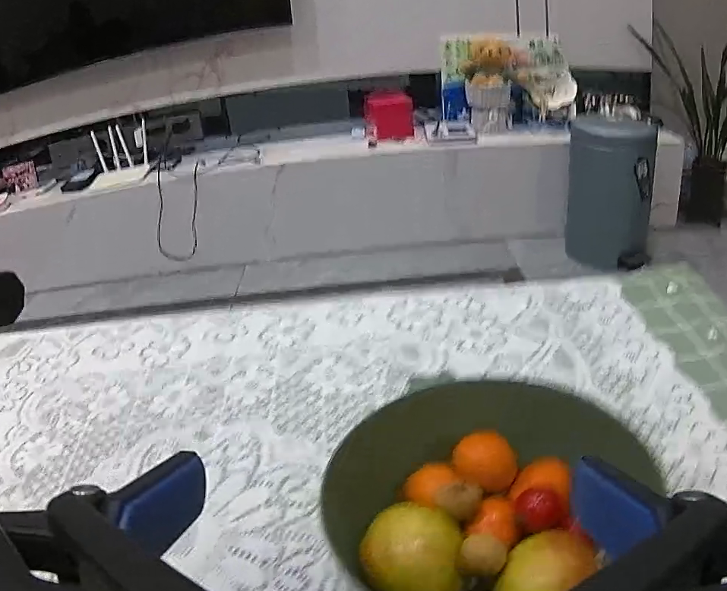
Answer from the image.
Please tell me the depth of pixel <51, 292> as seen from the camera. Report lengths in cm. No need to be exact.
176 cm.
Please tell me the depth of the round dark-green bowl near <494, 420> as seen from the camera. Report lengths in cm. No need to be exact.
38 cm.
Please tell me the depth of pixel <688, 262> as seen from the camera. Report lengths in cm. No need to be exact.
150 cm.
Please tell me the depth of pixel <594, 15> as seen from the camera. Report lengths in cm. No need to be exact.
162 cm.
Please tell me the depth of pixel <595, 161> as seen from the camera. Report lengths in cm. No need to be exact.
140 cm.
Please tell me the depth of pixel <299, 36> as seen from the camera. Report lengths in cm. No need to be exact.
166 cm.
